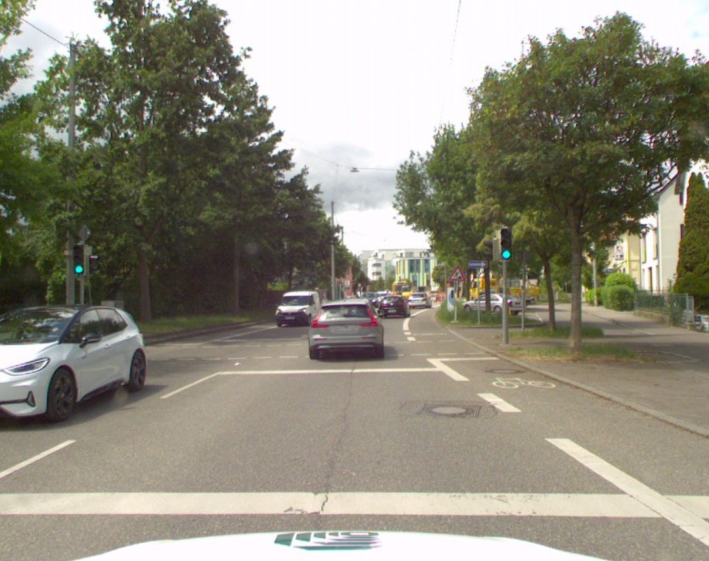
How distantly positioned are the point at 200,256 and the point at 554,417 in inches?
1345

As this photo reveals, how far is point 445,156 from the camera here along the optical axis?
99.5 ft

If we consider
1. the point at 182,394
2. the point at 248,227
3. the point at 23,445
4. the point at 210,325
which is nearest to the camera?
the point at 23,445

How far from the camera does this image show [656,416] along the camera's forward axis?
8.04 meters

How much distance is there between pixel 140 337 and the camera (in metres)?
11.2

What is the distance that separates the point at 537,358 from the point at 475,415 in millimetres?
7055

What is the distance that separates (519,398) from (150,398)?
564 centimetres

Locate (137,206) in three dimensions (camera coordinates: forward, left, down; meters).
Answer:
(22.84, 7.97, -2.63)

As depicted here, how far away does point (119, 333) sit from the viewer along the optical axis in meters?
10.3

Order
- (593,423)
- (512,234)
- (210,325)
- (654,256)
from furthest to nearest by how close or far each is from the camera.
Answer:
(654,256) > (210,325) > (512,234) > (593,423)

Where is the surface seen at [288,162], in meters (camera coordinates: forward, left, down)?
(38.76, 4.17, -7.10)

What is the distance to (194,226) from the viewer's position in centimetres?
3149

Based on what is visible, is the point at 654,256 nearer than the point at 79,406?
No

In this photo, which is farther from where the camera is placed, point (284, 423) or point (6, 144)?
point (6, 144)

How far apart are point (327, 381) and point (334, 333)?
354 cm

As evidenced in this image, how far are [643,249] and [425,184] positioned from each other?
3173cm

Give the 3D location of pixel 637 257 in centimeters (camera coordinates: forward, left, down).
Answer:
(6238, -2668, -214)

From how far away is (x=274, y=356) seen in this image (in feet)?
54.7

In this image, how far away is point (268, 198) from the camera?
40555mm

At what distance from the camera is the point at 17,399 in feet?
27.5

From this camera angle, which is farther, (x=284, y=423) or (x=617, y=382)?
(x=617, y=382)

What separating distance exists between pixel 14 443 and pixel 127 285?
29.4 meters

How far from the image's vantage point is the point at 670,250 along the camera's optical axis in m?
46.9
